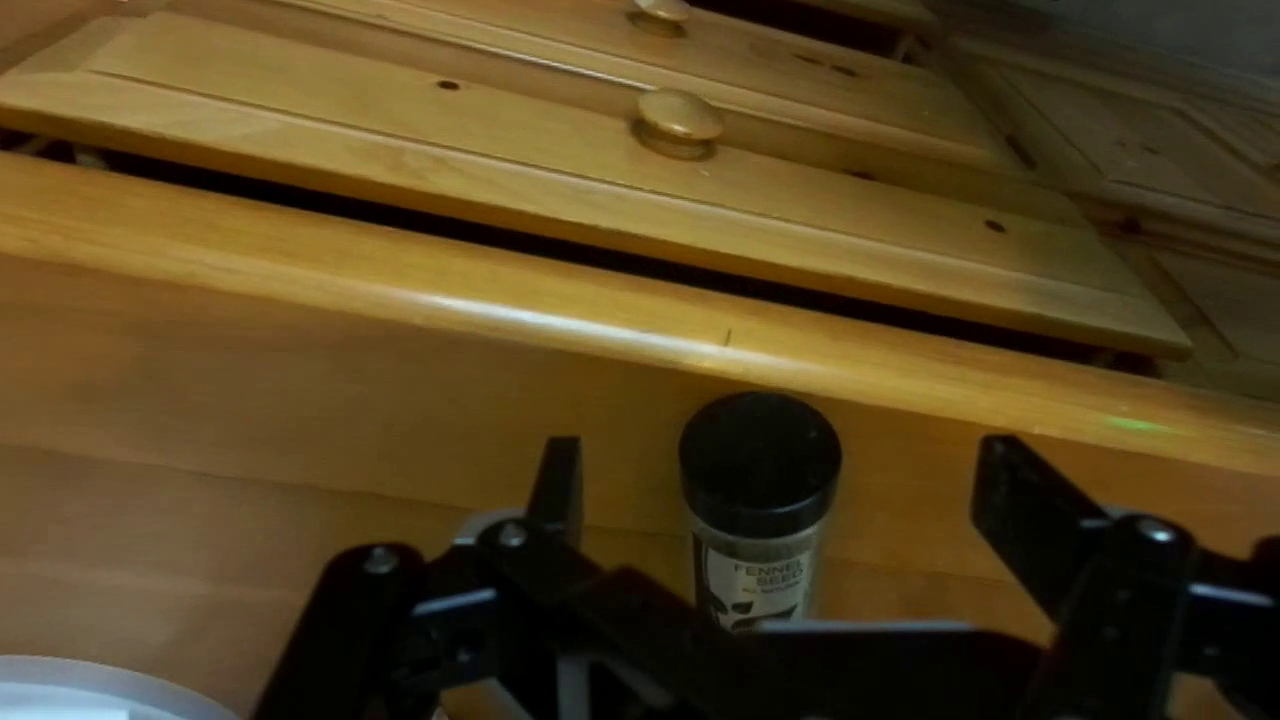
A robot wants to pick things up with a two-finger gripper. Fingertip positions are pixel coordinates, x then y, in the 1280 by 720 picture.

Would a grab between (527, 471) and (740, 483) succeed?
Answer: No

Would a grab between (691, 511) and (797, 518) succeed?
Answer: No

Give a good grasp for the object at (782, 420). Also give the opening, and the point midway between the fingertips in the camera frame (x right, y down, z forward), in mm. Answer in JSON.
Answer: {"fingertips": [[641, 477], [850, 485]], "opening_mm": 63, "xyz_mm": [30, 35, 219]}

